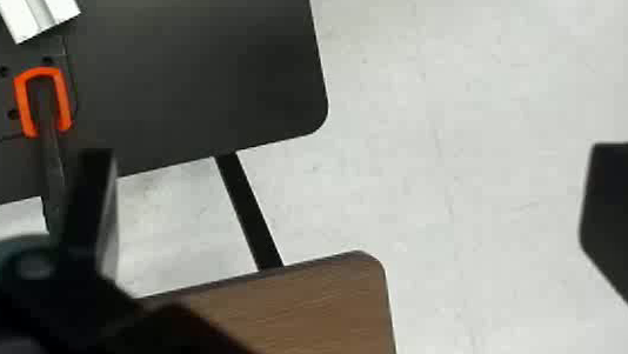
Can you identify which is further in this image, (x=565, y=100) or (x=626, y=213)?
(x=565, y=100)

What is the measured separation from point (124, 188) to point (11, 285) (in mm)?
1117

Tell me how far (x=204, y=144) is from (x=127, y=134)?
4.8 cm

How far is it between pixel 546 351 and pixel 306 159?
53.6 cm

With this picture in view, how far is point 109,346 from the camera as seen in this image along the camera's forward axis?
0.298ft

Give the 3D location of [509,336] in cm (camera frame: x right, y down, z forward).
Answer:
(32.0, 26.2, 152.7)

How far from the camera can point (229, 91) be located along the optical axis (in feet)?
1.735

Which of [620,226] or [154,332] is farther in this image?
[620,226]

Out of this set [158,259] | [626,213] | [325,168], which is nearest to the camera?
[626,213]

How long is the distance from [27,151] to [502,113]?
109.0cm

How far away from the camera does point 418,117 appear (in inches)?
56.06

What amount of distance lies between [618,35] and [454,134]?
0.332m

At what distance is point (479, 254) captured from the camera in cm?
149.0

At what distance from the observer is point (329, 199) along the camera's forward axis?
1401 mm

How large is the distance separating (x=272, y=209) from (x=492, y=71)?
1.408 ft

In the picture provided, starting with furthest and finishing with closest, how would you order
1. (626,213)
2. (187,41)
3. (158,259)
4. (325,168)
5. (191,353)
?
(325,168), (158,259), (187,41), (626,213), (191,353)

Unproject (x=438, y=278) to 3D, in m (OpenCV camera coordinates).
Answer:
(0.198, 0.162, 1.475)

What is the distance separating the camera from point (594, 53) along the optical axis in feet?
4.913

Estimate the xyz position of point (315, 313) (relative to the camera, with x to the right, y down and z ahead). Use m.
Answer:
(0.000, 0.098, 0.644)

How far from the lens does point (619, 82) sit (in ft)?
4.984

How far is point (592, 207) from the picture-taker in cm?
16.7

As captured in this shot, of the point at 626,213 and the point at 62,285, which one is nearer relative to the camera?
the point at 62,285

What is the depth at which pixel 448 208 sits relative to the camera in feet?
4.797
